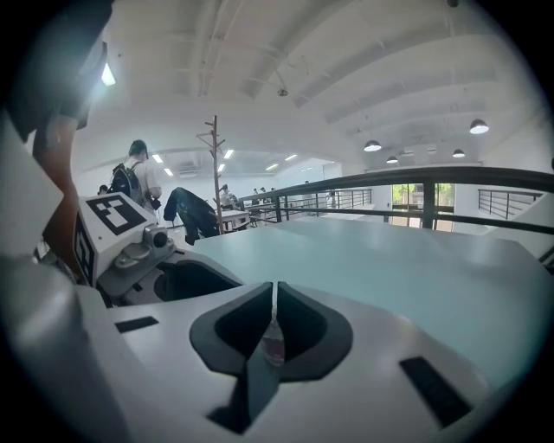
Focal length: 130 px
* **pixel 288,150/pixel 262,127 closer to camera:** Pixel 262,127
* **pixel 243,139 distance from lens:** 3.0 m
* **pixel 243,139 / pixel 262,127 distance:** 0.7 m
